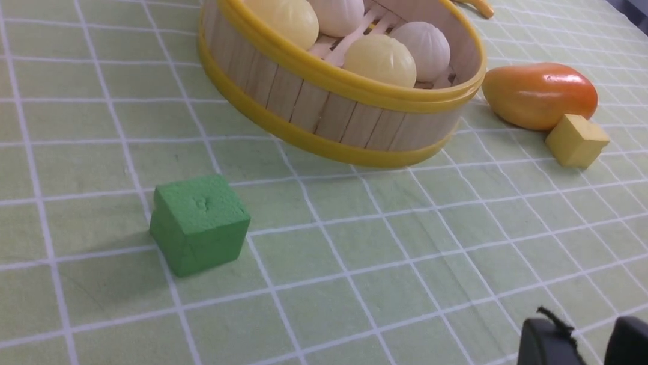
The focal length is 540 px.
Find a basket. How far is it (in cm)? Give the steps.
Pixel: (361, 121)
Edges: (214, 83), (481, 83)
Size in the image = 481 − 214 = 267 px
True size ≈ 20.1 cm
Distance from the camera = focal length × true size ÷ size in the image = 540 × 20.1 ÷ 267 = 40.7 cm
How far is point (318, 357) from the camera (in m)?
0.284
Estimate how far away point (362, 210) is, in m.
0.384
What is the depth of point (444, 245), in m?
0.392
